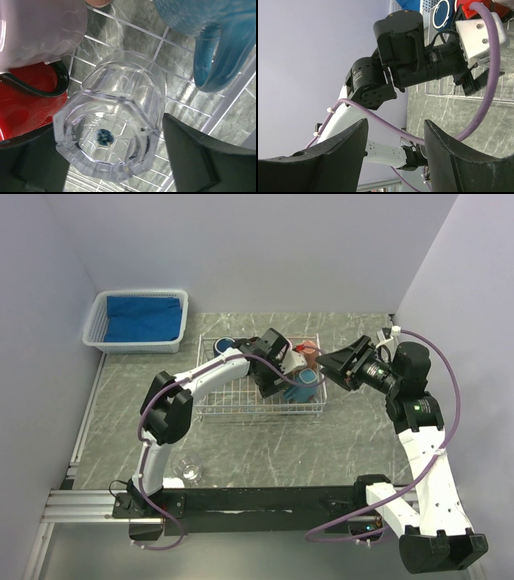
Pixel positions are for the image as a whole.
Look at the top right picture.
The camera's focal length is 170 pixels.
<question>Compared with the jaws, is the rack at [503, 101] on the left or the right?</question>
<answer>Right</answer>
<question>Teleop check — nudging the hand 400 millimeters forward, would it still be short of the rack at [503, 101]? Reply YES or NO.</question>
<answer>NO</answer>
